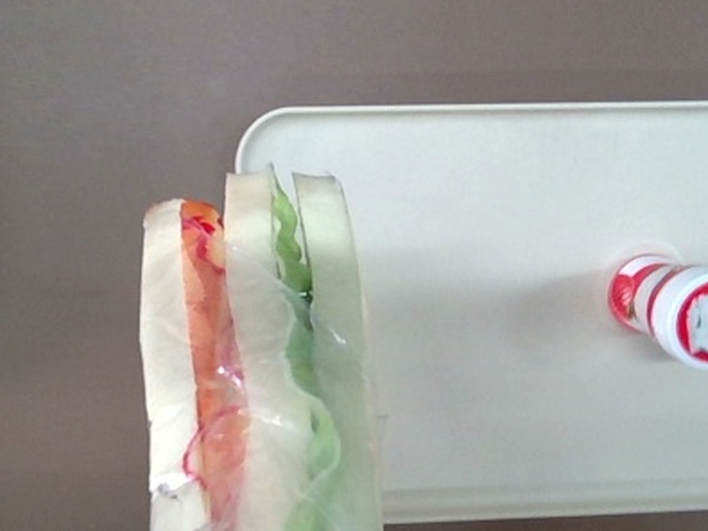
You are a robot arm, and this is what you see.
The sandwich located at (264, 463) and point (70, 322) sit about 347 mm from each other.
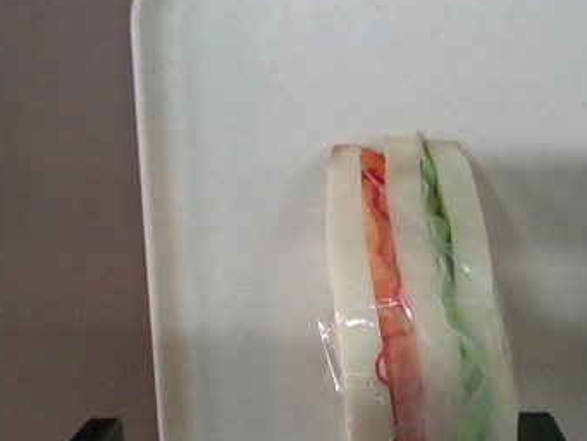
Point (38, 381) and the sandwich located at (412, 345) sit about 183 mm from each other.
